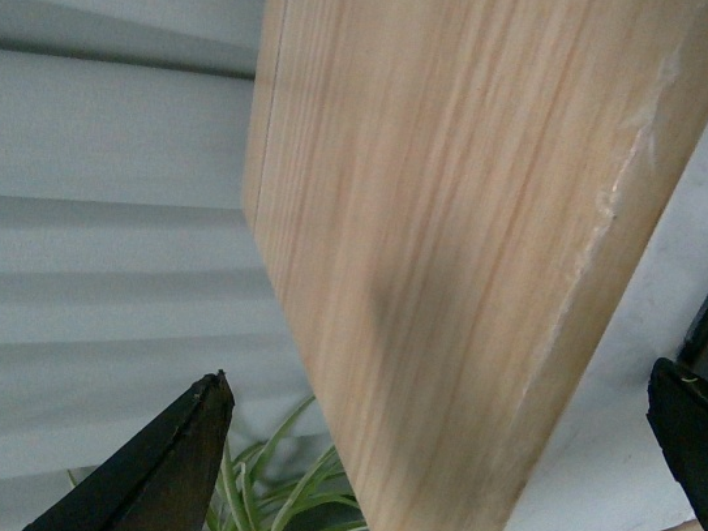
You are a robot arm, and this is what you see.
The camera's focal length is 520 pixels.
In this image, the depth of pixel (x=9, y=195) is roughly 32.0 cm.
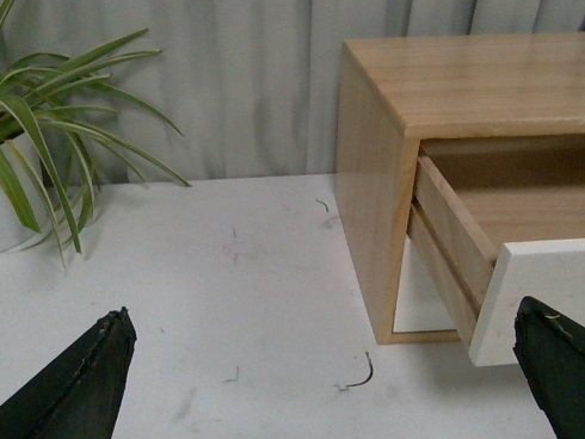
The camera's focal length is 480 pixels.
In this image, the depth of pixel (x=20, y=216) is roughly 45.2 cm.
